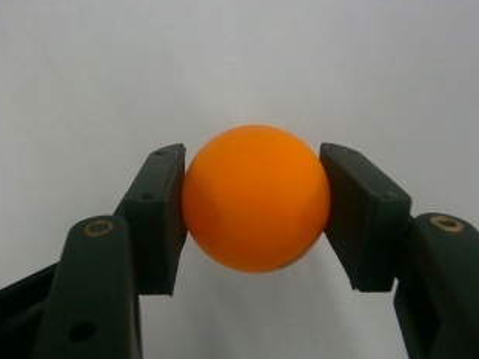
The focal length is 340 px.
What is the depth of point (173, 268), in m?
0.083
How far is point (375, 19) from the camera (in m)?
0.157
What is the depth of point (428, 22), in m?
0.155
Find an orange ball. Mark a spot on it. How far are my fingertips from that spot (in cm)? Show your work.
Where the fingertips would meet: at (255, 198), depth ≈ 11.2 cm
Orange ball: at (254, 190), depth ≈ 8.7 cm
Forward = object depth - fingertip depth = 8.7 - 11.2 = -2.5 cm
Right of the fingertips ≈ -0.2 cm
Down from the fingertips ≈ -0.3 cm
Total distance = sqrt(forward^2 + right^2 + down^2) = sqrt((-2.5)^2 + (-0.2)^2 + (-0.3)^2) = 2.5 cm
